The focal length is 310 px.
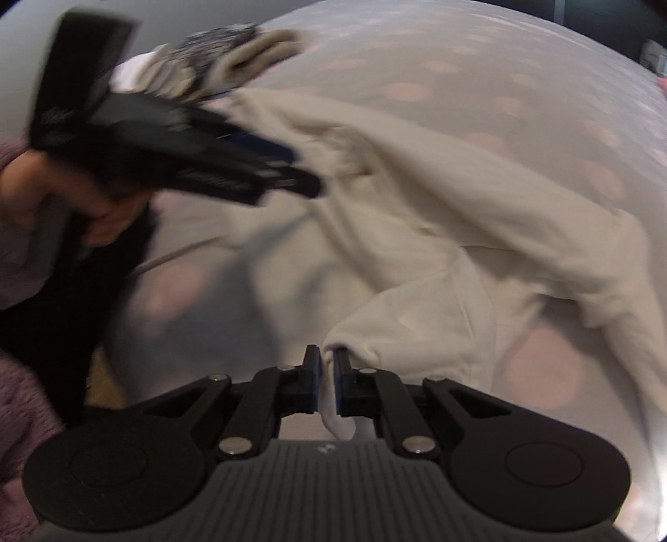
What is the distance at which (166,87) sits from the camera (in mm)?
453

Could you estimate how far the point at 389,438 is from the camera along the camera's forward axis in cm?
6.1

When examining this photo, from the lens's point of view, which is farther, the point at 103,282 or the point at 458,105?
the point at 458,105

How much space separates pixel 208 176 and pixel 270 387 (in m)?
0.103

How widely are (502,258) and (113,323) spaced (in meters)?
0.412

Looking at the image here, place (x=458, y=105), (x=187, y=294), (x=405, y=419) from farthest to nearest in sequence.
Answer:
(x=458, y=105)
(x=187, y=294)
(x=405, y=419)

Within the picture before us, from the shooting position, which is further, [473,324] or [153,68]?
[153,68]

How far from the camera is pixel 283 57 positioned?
0.575m

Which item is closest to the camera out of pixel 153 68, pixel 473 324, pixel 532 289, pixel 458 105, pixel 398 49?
pixel 473 324

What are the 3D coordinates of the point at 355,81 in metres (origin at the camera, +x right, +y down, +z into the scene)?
(0.042, -0.330, 0.444)

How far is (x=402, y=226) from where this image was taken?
0.267 metres

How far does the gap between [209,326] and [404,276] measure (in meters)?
0.178

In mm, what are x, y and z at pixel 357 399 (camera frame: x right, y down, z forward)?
(8, 36, 89)

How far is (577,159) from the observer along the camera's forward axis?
29.4cm

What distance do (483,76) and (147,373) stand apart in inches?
25.88

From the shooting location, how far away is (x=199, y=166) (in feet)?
0.423

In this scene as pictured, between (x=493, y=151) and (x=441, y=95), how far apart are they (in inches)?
5.80

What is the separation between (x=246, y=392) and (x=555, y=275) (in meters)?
0.234

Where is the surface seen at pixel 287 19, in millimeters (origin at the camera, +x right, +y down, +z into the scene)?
(-158, -958, 843)

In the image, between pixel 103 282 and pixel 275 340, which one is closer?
pixel 275 340

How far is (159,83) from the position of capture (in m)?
0.434

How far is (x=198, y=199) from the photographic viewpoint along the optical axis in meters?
0.352

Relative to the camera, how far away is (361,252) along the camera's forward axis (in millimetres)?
252
